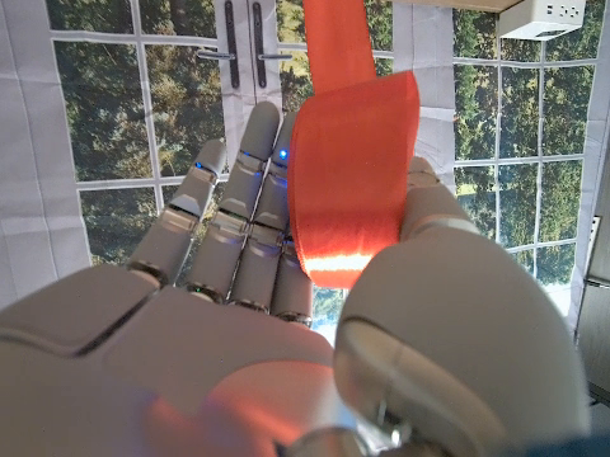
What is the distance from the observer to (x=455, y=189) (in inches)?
25.68

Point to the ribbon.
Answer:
[351,178]

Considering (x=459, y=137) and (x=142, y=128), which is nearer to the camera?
(x=142, y=128)

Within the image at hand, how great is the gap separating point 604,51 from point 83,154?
1127 millimetres

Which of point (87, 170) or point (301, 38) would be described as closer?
point (87, 170)

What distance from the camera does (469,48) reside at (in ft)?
2.08

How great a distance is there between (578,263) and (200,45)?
1.03 m

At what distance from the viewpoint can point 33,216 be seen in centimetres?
40.9

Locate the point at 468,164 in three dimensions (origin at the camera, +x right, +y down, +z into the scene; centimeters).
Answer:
(36.3, -13.2, 66.0)

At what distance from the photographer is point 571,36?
0.70 metres

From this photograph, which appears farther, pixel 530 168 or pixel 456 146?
pixel 530 168

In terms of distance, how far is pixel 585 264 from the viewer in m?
0.80

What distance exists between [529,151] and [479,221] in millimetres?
203

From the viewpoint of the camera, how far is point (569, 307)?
0.81 m

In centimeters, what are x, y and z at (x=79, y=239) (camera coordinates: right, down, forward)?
(-36.0, 1.6, 43.0)

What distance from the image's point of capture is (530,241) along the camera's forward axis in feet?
2.42

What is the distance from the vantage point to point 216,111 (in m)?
0.47

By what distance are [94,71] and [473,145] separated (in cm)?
73.5
